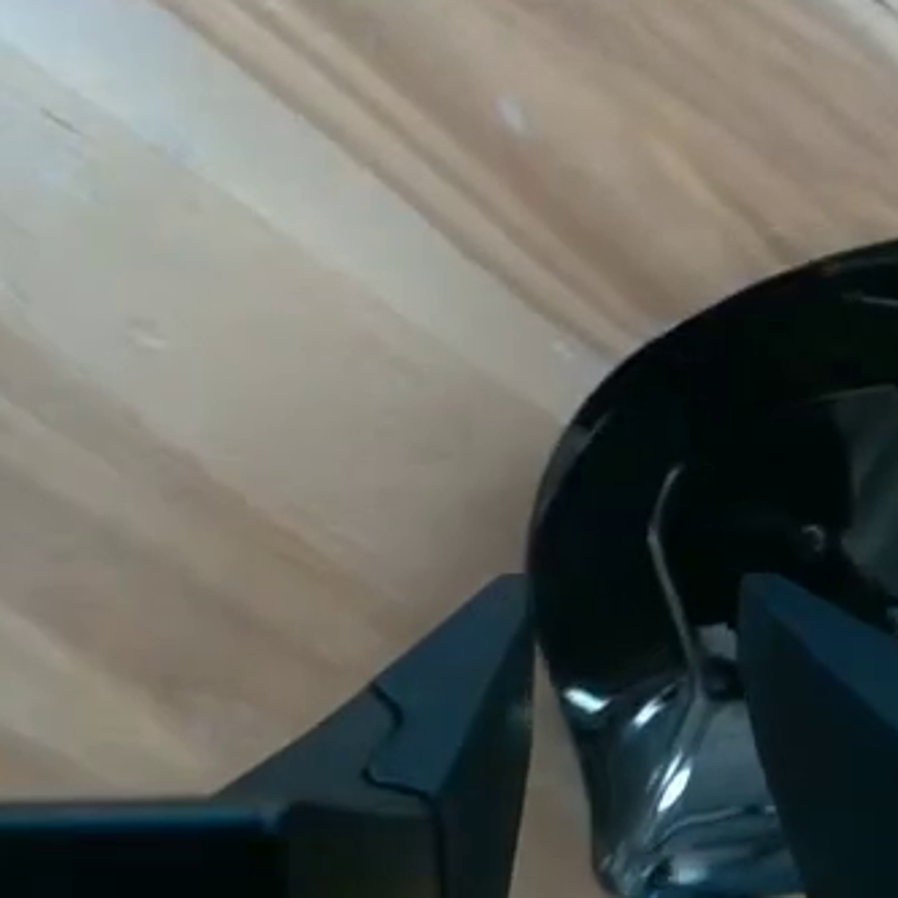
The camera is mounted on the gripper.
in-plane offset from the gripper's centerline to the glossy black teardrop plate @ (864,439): Right by 3.1 centimetres, up by 1.5 centimetres.
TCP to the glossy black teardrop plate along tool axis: 1.9 centimetres.
